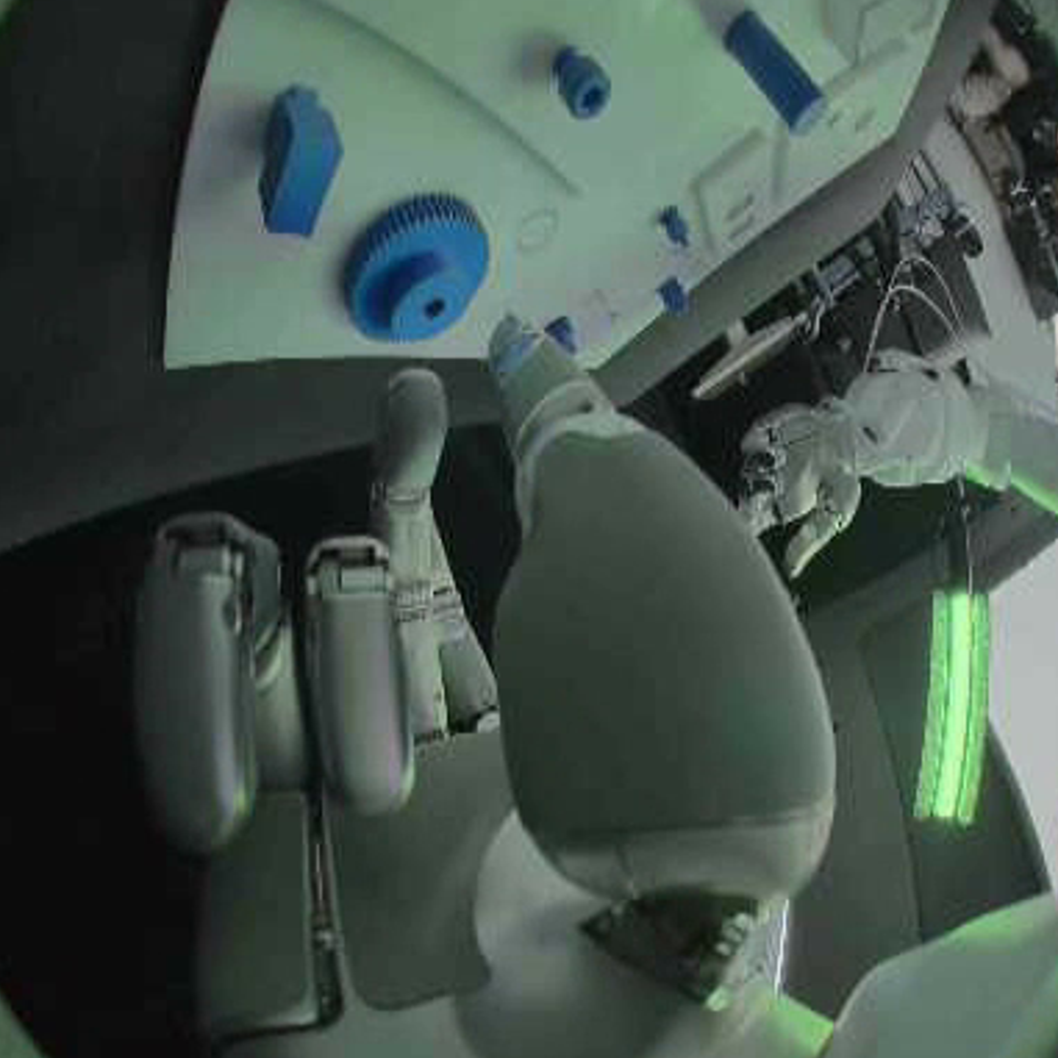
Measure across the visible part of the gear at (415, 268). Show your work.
True size ≈ 5.8 cm
Edge pixels: (356, 328), (471, 212)
Size in the image = √((471 − 356)² + (328 − 212)²) = 163 px
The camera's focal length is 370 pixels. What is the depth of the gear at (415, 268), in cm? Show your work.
Distance = focal length × true size / size in the image = 370 × 5.8 / 163 = 13.2 cm
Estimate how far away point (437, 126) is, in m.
0.092
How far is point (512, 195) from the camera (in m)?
0.135
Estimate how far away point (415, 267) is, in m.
0.121
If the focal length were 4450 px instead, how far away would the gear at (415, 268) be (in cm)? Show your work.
Distance = focal length × true size / size in the image = 4450 × 5.8 / 163 = 158.3 cm
